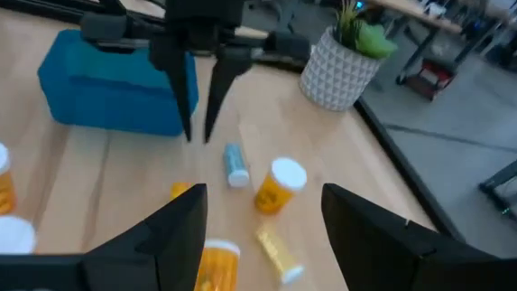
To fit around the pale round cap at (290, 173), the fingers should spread 1.7 inches.
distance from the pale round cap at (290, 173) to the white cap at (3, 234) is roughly 10.4 inches
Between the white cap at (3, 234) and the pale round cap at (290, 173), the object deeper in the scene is the pale round cap.
